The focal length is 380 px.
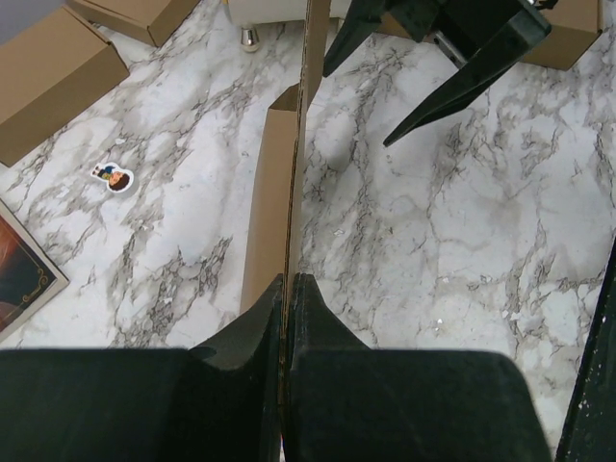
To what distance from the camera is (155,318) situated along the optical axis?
38.1cm

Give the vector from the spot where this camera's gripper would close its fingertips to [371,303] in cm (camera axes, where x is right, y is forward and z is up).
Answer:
(6.8, 24.0, -5.1)

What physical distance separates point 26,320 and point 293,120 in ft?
1.101

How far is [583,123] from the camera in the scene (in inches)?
18.26

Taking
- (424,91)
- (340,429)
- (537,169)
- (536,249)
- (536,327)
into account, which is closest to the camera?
(340,429)

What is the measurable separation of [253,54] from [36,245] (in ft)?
1.124

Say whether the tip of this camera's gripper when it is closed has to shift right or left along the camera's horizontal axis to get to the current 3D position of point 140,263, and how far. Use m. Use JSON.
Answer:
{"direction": "left", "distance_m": 0.175}

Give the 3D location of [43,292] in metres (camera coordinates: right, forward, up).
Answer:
(-0.266, 0.371, -0.056)

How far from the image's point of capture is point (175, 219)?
0.416m

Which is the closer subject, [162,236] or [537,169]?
[162,236]

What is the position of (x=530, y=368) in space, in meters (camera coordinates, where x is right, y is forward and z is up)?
(0.218, 0.371, -0.131)

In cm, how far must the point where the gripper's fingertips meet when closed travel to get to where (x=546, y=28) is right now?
20.7

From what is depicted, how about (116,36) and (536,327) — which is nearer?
(536,327)

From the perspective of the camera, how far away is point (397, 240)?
1.350ft

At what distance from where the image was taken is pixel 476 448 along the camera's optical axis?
28 millimetres

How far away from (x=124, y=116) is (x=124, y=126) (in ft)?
0.045

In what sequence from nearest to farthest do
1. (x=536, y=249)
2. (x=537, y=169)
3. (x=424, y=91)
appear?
(x=536, y=249), (x=537, y=169), (x=424, y=91)

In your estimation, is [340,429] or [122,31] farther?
[122,31]

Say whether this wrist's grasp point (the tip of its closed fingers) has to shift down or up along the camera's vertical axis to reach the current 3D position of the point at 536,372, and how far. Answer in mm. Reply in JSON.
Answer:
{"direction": "down", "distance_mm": 117}

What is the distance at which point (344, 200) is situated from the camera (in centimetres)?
42.6

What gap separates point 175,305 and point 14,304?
0.156 metres

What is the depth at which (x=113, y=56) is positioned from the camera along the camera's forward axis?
442 mm

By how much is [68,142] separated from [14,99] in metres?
0.064

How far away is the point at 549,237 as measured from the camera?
415 mm

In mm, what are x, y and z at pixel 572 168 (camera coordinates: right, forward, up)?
(309, 443, 80)

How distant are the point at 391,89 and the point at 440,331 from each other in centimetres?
30.0

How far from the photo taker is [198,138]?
0.449 metres
